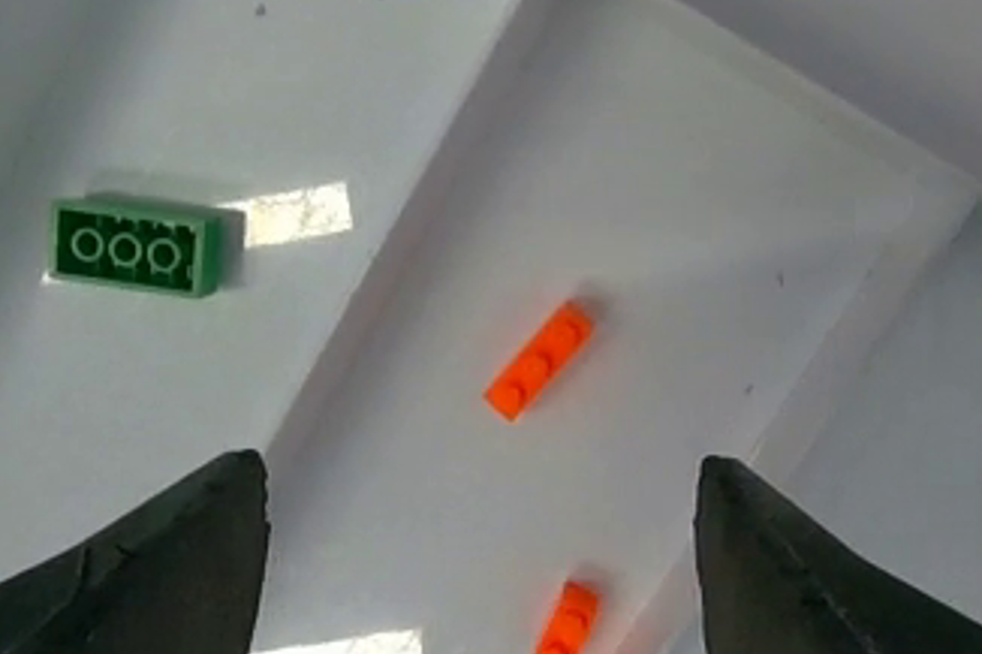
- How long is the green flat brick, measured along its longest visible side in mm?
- About 37mm.
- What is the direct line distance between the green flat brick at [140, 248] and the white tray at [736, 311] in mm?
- About 117mm.
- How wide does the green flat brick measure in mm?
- About 19mm.
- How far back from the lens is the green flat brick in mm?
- About 232mm.
